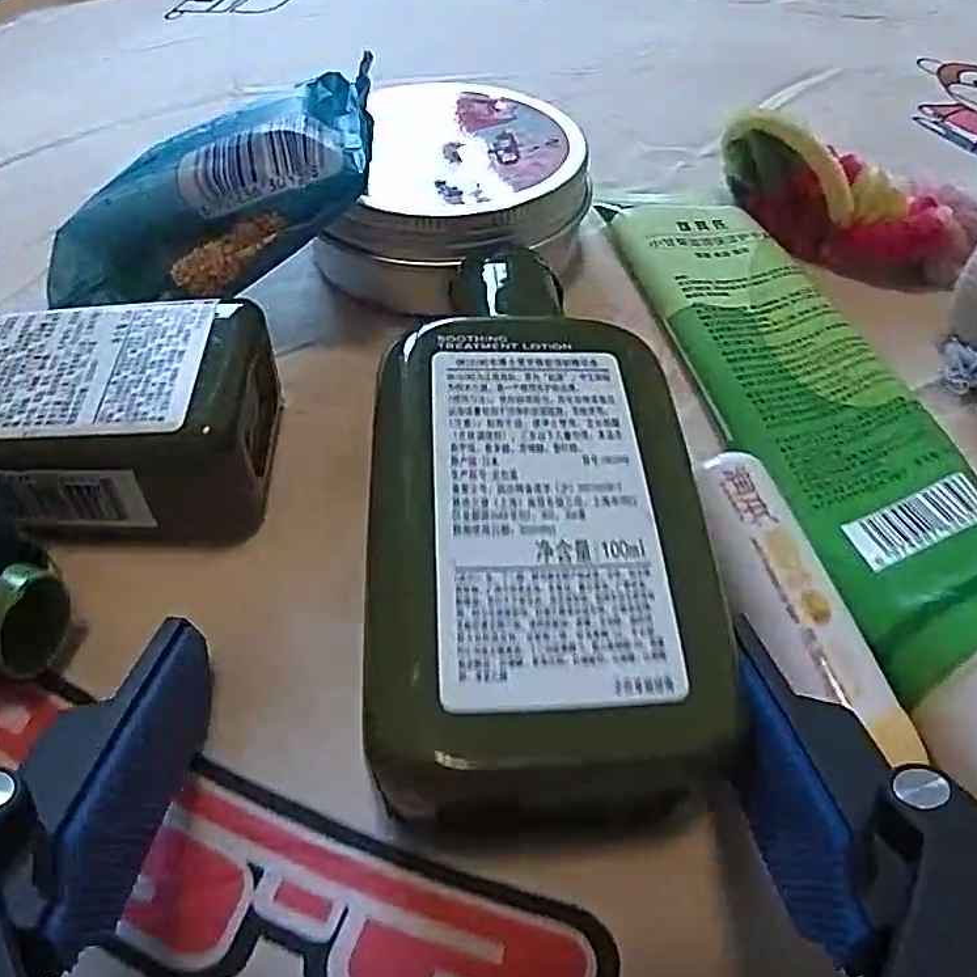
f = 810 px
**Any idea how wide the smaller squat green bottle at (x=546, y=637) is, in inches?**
1.8 inches

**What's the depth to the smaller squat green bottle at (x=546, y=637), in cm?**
9.5 centimetres

